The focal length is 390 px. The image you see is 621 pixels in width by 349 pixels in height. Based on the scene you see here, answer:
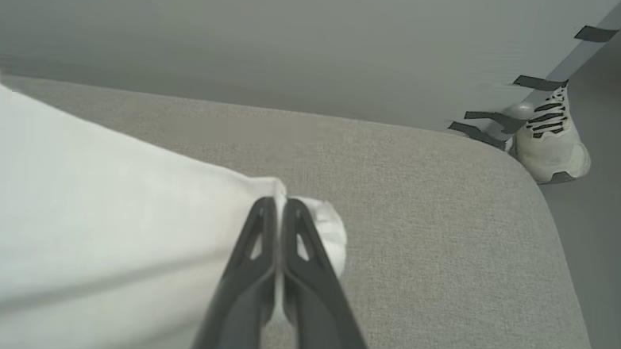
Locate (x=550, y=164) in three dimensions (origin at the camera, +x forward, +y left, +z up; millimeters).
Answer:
(726, -418, 17)

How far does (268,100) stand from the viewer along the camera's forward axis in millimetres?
631

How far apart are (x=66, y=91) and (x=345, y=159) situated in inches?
11.07

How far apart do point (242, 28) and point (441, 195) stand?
1.082 feet

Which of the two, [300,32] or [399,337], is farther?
[300,32]

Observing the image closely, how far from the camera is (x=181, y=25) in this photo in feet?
1.670

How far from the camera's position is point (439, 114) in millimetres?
647

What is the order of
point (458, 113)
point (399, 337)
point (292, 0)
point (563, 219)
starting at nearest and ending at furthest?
1. point (399, 337)
2. point (292, 0)
3. point (458, 113)
4. point (563, 219)

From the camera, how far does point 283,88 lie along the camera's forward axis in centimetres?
61.0

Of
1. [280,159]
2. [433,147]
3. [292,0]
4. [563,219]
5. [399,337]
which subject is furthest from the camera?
[563,219]

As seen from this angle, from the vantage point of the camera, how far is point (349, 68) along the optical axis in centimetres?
56.9

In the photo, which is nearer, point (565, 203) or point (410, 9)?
point (410, 9)

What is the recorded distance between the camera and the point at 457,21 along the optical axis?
0.493 m

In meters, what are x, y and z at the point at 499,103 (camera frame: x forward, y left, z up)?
(0.619, -0.282, 0.107)

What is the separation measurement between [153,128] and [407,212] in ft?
0.789

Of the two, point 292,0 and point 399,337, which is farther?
point 292,0

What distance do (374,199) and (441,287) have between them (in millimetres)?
87

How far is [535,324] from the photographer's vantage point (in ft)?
1.079

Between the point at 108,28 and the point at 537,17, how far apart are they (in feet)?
1.809

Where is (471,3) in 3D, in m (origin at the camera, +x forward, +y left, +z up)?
(0.471, -0.186, 0.199)

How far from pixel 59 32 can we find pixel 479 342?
0.635m

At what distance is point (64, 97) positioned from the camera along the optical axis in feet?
1.157

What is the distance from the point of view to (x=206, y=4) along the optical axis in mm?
480
